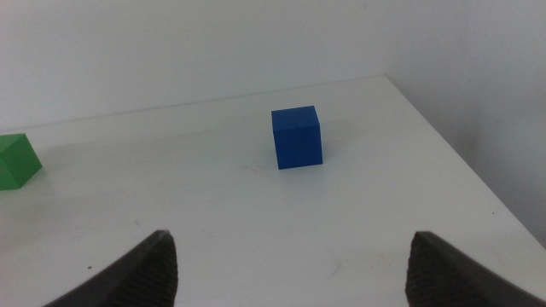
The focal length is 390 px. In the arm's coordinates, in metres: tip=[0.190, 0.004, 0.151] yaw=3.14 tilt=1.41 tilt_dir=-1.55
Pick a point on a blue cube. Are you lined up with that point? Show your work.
Blue cube: pixel (298, 137)
Spot straight below the gripper: below the picture
Gap right in the picture ≈ 0.008 m
Gap up in the picture ≈ 0.281 m
Picture right, in the arm's axes = (cos(yaw), sin(yaw)) = (cos(3.14), sin(3.14)) = (-1.000, 0.002)
Picture up, in the arm's axes = (-sin(yaw), cos(yaw)) = (-0.002, -1.000)
Move = gap right × picture right + gap up × picture up = 0.008 × (-1.000, 0.002) + 0.281 × (-0.002, -1.000) = (-0.009, -0.281) m
New position = tip + move = (0.190, 0.004) + (-0.009, -0.281) = (0.181, -0.277) m
Distance to move = √((-0.009)² + (-0.281)²) = 0.281 m
Lined up (within 0.02 m)? 0.281 ≥ 0.02, so no
